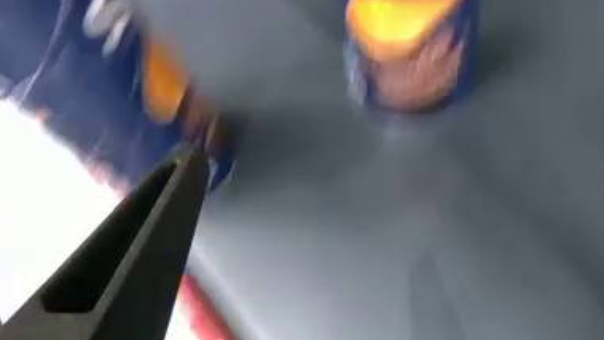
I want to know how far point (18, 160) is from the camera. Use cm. 34.3 cm
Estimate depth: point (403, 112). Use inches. 10.5 in
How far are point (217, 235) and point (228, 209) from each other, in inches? 0.6 in
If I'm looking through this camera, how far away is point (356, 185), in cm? 26.2 cm
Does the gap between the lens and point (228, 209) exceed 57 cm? no
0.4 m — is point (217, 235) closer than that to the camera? yes
